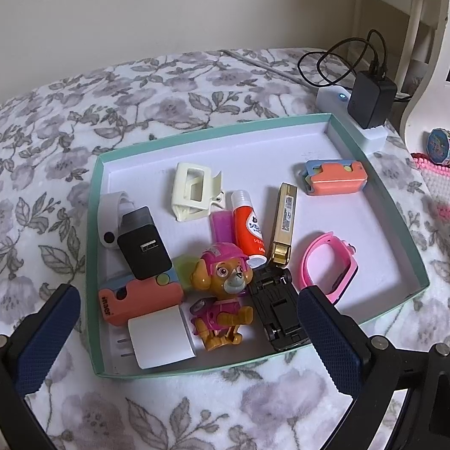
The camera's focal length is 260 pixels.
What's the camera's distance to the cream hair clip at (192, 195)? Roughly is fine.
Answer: 24 cm
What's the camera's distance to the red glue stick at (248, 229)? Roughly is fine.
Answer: 21 cm
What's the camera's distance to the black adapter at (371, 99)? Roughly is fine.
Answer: 22 cm
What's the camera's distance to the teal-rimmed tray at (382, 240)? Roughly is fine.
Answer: 21 cm
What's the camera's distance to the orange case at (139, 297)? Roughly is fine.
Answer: 20 cm
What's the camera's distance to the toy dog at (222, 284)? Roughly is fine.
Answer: 17 cm
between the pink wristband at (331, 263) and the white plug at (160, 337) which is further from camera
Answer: The pink wristband
